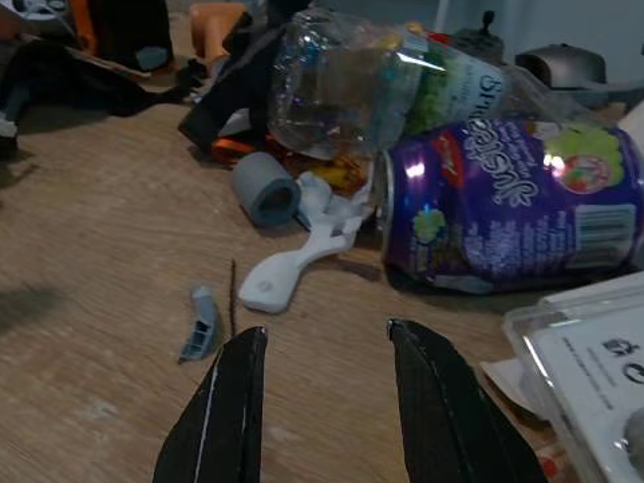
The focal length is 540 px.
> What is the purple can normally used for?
Holding a drink
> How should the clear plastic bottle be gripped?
Gently, so it isn't crushed
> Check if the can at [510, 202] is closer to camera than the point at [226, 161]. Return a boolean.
true
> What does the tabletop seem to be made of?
Wood or a wood-look material
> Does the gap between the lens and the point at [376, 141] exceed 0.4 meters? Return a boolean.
false
